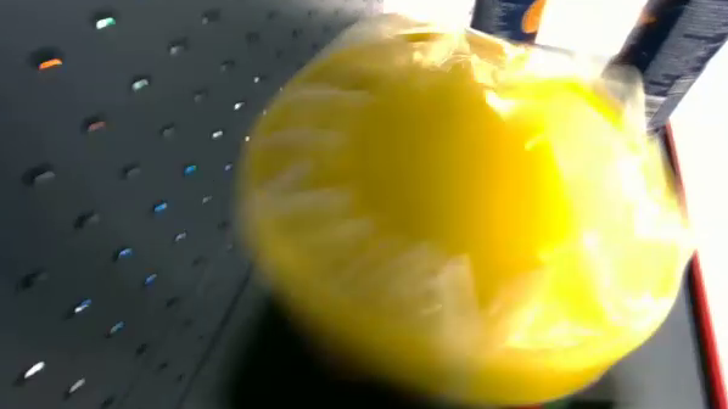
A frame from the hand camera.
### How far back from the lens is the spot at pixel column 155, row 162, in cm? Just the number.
18.2

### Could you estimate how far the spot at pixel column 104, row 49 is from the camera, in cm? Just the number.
14.8

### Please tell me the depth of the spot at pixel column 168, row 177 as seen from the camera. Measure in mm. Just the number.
192

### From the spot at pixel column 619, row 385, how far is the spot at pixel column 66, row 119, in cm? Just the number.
29.3

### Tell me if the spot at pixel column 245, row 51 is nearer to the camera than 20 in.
yes

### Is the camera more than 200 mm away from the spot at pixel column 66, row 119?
no

